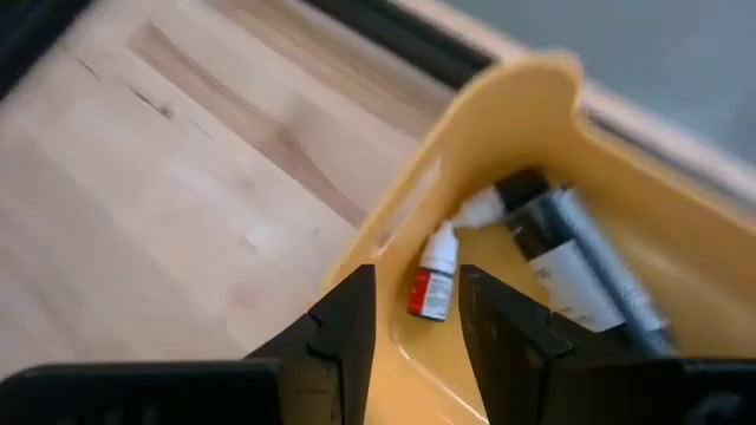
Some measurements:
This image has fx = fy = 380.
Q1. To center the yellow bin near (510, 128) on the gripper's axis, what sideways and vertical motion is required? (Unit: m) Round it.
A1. The offset is 0.04 m right and 0.03 m up.

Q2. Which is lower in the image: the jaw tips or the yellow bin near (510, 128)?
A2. The jaw tips are lower in the image.

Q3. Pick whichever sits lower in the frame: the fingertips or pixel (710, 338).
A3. Pixel (710, 338) is lower in the frame.

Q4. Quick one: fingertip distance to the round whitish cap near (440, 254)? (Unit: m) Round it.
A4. It measures 0.07 m.

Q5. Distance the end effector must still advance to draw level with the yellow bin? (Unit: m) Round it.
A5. Estimated 0.06 m.

